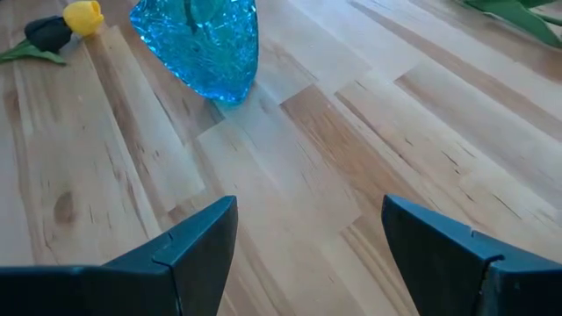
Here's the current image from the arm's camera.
Query: The blue vase sideways from the fingers: how far?
Result: left: 7.2 centimetres
Query: Advance the TCP 20 centimetres along its approach direction: would it remain short of the blue vase? True or false?
Result: false
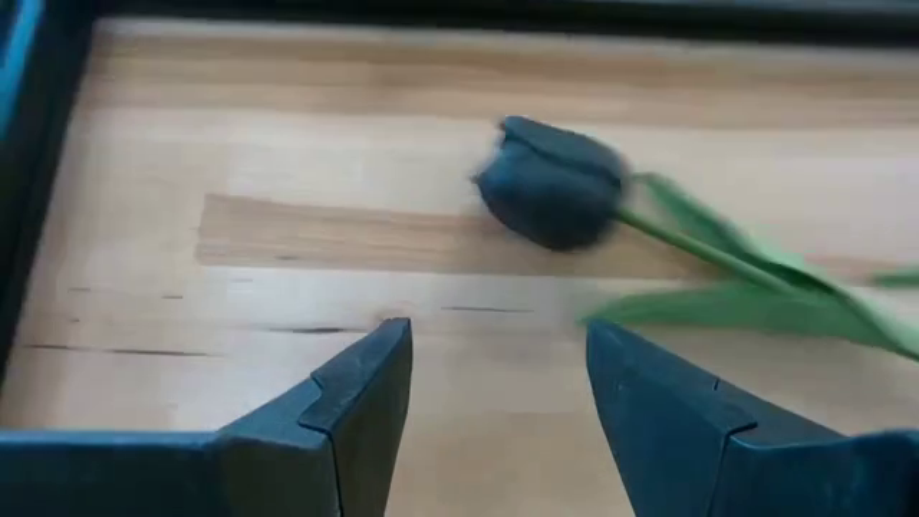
Query: The dark bud sideways from the fingers: how far?
Result: right: 1.8 centimetres
Query: Advance the TCP 2.4 centimetres along its approach direction: would it remain short of the dark bud? True or false?
Result: true
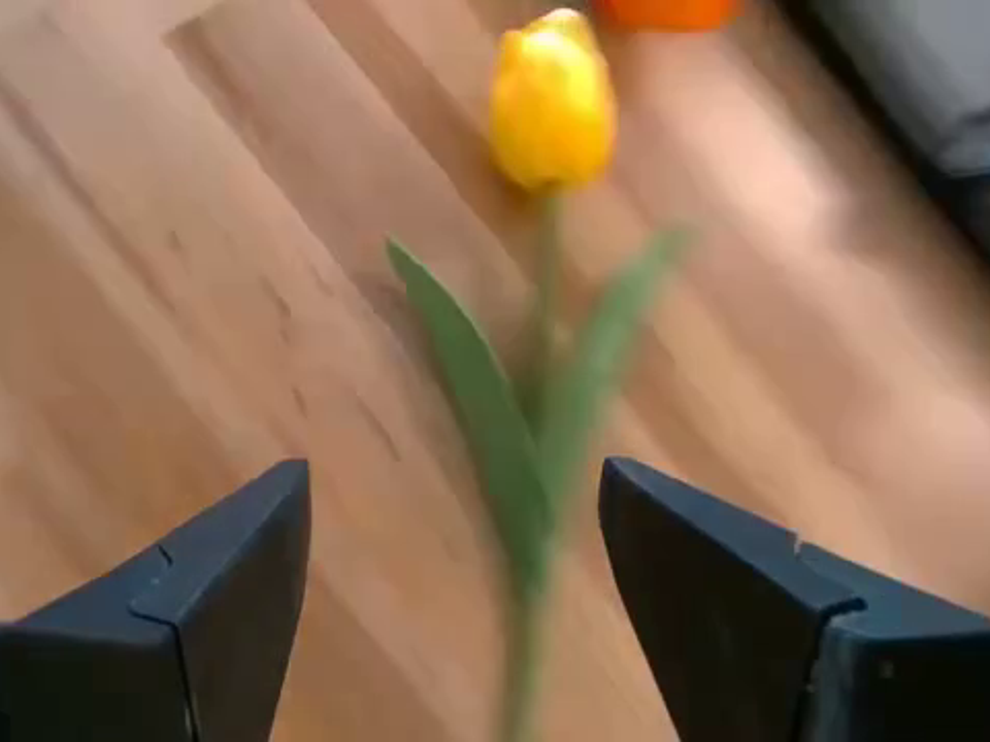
Query: The loose yellow tulip at pixel (549, 102) sideways from the fingers: how far?
Result: right: 2.8 centimetres
Query: Advance the TCP 30 centimetres along its approach direction: would it remain short of the dark frame rail at pixel (912, 141)? True or false?
Result: false
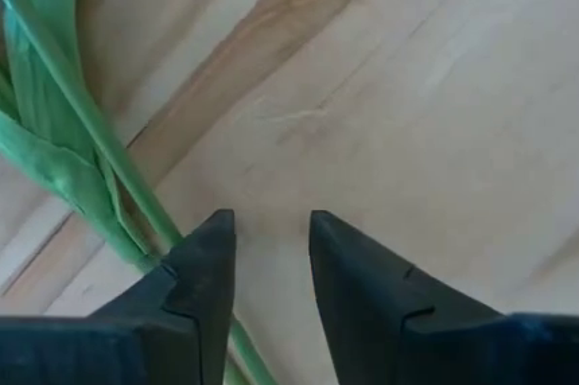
Query: The green stem at pixel (115, 151) sideways from the fingers: how far?
Result: left: 3.9 centimetres
